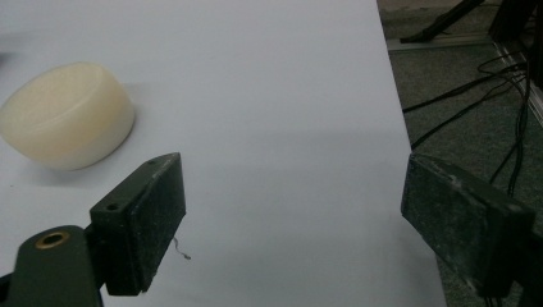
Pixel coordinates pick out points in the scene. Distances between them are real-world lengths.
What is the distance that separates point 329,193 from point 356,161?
0.81 inches

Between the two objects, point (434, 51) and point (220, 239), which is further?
point (434, 51)

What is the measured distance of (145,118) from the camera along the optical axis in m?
0.177

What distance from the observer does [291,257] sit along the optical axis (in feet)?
0.352

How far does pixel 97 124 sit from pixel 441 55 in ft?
3.977

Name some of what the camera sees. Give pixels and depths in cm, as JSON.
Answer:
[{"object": "soap bar", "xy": [68, 115], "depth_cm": 14.1}]

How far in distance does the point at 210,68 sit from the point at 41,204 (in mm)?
129

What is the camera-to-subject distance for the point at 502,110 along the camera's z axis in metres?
0.849

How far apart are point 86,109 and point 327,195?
13.0cm

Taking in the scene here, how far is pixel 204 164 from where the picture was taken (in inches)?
5.67

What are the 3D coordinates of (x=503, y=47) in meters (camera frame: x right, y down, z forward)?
(0.840, -0.380, 0.998)

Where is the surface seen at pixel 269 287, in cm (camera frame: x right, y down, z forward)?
(-0.1, 5.0, 10.2)

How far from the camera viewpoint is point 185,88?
7.39 inches

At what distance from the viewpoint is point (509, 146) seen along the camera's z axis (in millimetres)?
776

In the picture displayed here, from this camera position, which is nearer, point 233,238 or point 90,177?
point 233,238

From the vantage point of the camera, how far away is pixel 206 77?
190mm

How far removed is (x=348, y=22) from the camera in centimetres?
19.6

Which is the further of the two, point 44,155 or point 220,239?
point 44,155
